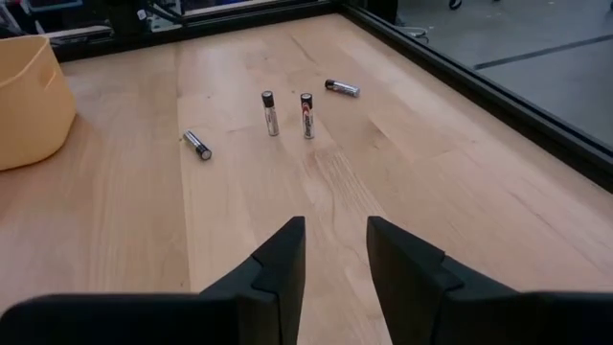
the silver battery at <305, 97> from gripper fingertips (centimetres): 17.9
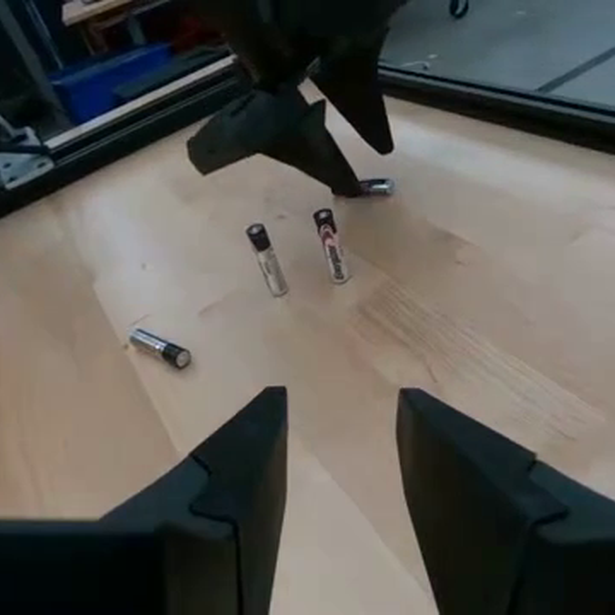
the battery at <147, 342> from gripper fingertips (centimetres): 21.3
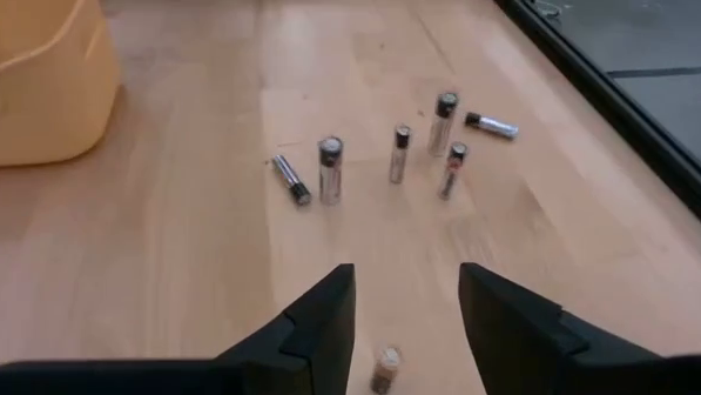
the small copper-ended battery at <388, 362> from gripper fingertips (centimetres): 5.9
